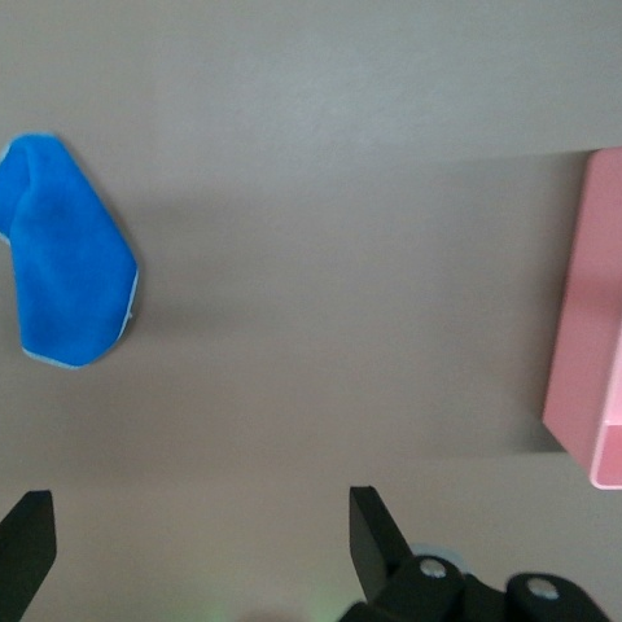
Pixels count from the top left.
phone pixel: Can't see any phone
